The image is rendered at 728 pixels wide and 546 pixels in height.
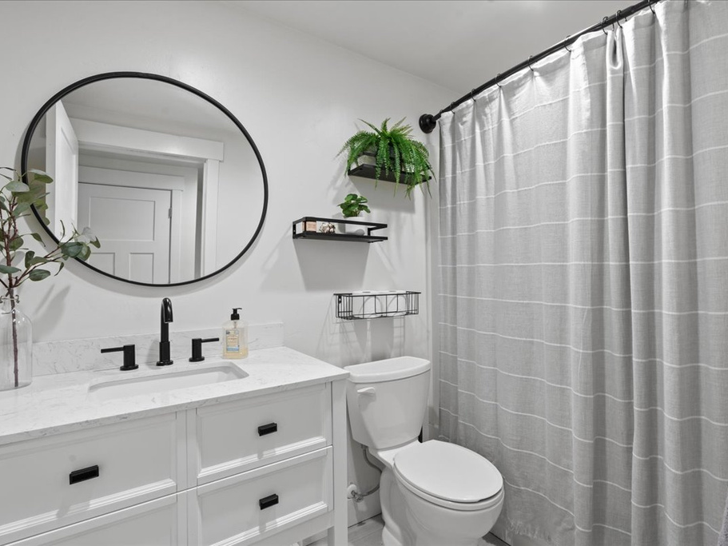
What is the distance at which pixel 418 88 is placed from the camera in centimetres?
223

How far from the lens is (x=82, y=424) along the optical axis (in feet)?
2.94

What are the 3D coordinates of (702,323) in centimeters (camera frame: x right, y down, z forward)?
(105, 16, 113)

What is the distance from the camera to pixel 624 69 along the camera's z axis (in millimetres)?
1312

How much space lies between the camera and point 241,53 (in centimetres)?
168

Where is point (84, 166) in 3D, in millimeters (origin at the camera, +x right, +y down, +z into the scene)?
(-1009, -384, 1385)

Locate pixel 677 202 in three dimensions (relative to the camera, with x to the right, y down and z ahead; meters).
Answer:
(0.99, -0.22, 1.16)

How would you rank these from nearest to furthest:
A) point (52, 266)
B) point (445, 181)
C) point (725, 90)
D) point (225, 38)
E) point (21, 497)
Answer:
point (21, 497) < point (725, 90) < point (52, 266) < point (225, 38) < point (445, 181)

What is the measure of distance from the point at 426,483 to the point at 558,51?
1808mm

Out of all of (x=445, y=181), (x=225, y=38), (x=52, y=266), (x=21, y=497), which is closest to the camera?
(x=21, y=497)

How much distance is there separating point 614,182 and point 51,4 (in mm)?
2072

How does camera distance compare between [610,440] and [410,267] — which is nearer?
[610,440]

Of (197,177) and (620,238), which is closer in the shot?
(620,238)

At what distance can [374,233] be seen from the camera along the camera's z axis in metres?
2.08

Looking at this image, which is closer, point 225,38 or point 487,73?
point 225,38

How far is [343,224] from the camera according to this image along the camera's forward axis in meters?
1.85

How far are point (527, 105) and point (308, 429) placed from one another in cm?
162

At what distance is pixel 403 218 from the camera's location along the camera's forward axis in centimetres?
216

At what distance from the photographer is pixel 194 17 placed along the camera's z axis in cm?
158

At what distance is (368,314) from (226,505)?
40.1 inches

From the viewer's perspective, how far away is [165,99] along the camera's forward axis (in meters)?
1.52

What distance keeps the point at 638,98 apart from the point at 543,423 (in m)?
1.29

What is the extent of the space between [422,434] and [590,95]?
71.8 inches
